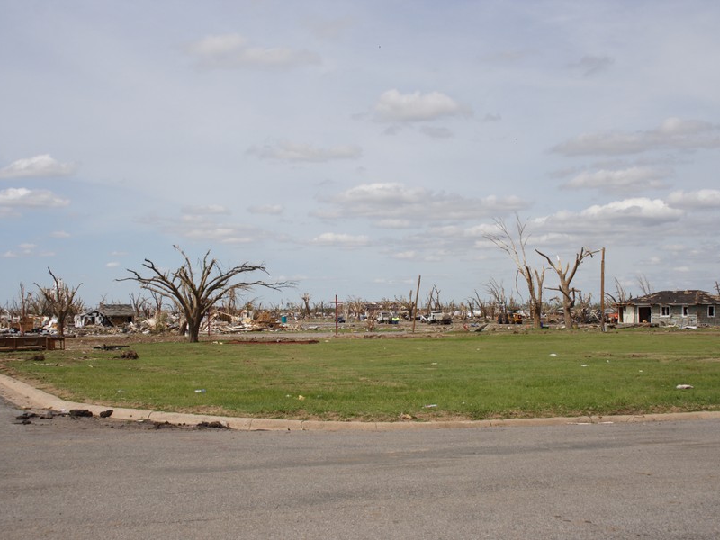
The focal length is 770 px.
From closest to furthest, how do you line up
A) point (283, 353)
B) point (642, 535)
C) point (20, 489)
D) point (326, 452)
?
point (642, 535), point (20, 489), point (326, 452), point (283, 353)

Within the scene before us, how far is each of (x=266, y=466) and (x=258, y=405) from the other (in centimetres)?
549

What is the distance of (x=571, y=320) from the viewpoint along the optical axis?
66.8 m

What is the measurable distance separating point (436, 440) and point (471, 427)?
1.71 m

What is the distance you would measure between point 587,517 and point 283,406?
330 inches

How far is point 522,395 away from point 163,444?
779cm

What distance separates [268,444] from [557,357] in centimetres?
1772

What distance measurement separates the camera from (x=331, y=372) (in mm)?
22666

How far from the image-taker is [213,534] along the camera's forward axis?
640 centimetres

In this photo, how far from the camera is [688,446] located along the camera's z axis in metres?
10.6

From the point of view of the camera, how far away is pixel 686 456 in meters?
9.78

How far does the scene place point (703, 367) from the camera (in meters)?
21.5

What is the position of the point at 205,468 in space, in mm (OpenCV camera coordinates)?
(-1823, 2345, 9102)

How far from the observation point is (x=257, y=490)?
7956mm

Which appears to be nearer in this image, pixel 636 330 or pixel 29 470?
pixel 29 470

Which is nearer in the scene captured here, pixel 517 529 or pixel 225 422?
pixel 517 529

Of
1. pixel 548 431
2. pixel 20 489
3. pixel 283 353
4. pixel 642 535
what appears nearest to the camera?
pixel 642 535

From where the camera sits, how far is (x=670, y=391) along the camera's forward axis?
16273mm

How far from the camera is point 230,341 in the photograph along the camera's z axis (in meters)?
45.6

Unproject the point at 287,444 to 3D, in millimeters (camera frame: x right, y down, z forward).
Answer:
(-1044, 2509, 11109)

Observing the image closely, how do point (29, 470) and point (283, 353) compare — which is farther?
point (283, 353)

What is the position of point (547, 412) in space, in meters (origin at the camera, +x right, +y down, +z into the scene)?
(3.42, 2.60, 14.10)

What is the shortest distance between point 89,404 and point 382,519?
34.2 feet
